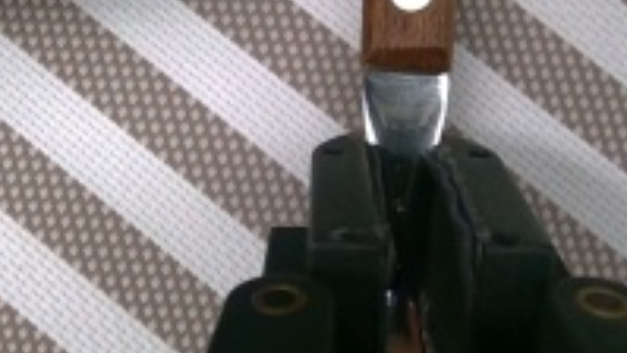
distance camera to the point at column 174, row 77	11.5 centimeters
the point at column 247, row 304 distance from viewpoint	6.6 centimeters
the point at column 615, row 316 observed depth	6.4 centimeters
